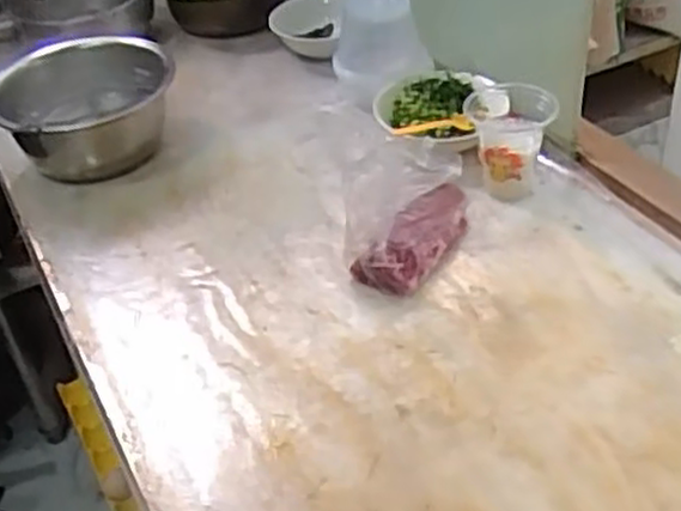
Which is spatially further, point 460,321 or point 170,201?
point 170,201

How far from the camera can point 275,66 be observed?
116.2 cm

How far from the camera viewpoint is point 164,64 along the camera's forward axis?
1026mm

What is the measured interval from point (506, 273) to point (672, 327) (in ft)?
0.487

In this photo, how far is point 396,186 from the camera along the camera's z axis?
0.801 meters

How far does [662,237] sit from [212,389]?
0.435 metres

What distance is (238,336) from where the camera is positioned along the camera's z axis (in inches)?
30.26

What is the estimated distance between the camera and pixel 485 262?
2.696 feet

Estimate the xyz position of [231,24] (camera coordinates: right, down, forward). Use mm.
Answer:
(-150, -319, 1221)

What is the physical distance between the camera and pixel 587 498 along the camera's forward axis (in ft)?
2.039

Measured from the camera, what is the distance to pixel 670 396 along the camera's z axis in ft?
2.236

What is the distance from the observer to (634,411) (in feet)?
2.212

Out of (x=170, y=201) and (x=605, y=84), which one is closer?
(x=170, y=201)

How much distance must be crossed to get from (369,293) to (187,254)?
0.644ft

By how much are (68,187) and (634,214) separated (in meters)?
0.608

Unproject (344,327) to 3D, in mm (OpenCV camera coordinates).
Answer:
(3, 63, 773)

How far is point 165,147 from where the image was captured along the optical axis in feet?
3.397

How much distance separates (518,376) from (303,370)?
17.5 centimetres

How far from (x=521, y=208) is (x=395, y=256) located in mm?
168

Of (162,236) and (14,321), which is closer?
(162,236)

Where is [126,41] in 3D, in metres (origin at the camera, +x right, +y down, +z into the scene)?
(-0.258, -0.257, 1.062)

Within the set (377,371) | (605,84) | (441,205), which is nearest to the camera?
(377,371)

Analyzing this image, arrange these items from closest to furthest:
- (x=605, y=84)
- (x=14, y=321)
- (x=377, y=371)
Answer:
(x=377, y=371) → (x=14, y=321) → (x=605, y=84)
